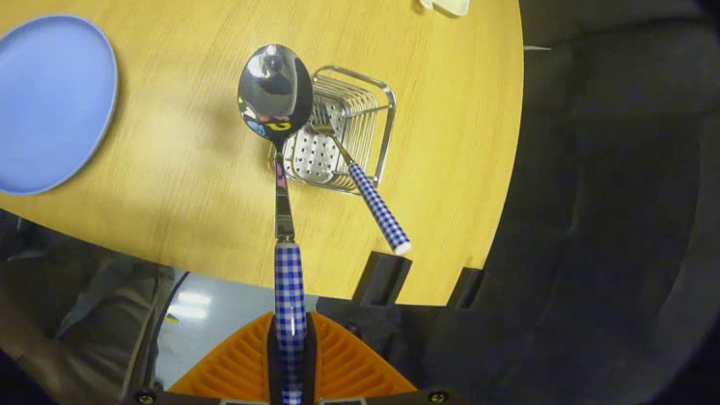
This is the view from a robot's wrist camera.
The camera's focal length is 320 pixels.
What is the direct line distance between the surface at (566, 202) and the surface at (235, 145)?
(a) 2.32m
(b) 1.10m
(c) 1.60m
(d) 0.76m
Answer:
d
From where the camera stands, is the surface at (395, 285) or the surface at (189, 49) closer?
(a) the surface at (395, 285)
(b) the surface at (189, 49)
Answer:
b
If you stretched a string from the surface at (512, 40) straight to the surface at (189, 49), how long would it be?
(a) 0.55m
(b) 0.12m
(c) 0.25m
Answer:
a
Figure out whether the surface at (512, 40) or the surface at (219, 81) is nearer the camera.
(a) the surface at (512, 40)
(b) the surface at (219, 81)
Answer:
b
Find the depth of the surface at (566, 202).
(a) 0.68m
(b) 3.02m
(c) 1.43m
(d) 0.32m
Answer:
a
